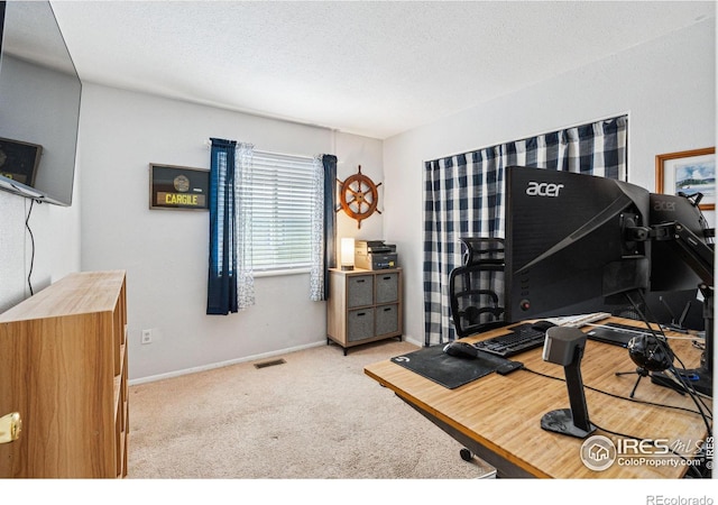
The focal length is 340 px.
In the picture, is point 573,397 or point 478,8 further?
point 478,8

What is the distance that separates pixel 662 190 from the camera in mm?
2018

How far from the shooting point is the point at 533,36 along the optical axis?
2020 mm

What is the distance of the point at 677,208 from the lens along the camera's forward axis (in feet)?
3.50

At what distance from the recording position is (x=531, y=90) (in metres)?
2.69

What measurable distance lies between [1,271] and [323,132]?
3.11 m

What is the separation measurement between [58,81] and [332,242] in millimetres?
2627

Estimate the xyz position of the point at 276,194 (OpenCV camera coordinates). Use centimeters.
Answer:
(-84, -59, 347)

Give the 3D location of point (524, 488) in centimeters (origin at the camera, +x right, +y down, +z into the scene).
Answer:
(27, 39, 56)

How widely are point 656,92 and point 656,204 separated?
5.17 ft

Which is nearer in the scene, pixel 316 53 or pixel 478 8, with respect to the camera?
pixel 478 8

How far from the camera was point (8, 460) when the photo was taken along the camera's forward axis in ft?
2.56

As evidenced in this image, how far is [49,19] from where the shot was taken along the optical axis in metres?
1.18

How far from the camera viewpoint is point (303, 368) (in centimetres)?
312

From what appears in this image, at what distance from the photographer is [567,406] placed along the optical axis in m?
0.87

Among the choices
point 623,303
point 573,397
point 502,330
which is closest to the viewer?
point 573,397

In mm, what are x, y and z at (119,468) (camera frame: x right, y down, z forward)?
(-763, 688, 1082)

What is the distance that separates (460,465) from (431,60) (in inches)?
97.6

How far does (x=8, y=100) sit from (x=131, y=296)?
2250mm

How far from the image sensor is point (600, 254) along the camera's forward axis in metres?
0.84

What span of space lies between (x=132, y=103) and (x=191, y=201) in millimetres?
869

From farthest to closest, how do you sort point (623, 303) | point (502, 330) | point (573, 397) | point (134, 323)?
1. point (134, 323)
2. point (502, 330)
3. point (623, 303)
4. point (573, 397)

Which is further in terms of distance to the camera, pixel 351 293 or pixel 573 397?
pixel 351 293
